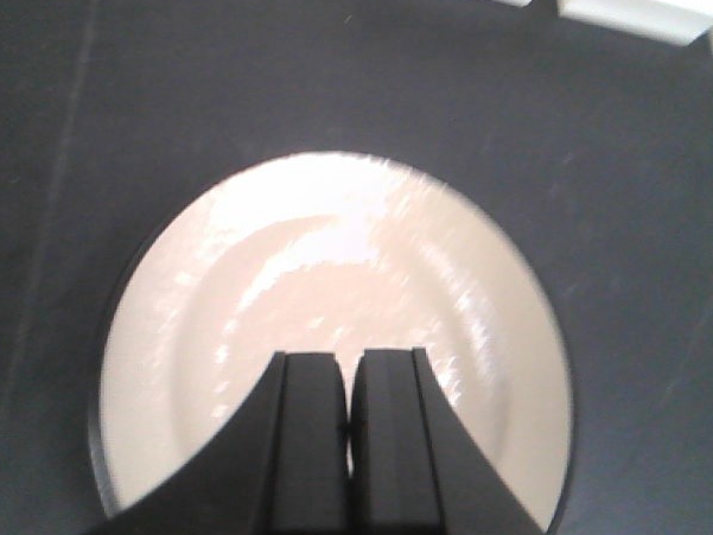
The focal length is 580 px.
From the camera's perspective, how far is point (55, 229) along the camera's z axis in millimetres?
300

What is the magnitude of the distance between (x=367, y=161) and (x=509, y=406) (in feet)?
0.47

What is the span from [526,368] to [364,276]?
0.09 meters

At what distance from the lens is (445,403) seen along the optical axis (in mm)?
96

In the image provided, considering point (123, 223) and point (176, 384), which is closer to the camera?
point (176, 384)

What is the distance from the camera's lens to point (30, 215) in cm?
29.9

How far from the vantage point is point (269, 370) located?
0.10m

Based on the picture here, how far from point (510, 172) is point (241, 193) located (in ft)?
0.66

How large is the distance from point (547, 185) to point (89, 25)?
31.1 centimetres

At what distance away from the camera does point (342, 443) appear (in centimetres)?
8.6

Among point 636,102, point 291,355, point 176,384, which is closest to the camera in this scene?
point 291,355

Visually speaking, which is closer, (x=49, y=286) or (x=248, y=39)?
(x=49, y=286)

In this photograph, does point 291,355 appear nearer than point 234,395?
Yes

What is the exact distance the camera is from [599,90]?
1.508ft

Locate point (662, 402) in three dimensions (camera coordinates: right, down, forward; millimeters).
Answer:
(189, 83, 375)

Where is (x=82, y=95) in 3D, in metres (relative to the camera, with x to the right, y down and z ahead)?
(-0.155, -0.097, 0.330)

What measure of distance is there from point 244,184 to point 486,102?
211 mm

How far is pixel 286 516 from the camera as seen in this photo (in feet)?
0.24

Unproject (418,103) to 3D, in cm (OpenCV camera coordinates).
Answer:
(4.2, -11.2, 40.0)

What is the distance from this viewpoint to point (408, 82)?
405 mm

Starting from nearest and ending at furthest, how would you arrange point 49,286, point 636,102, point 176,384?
point 176,384 → point 49,286 → point 636,102

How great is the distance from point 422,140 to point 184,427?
23.6 cm

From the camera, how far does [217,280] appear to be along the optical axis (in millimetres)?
277
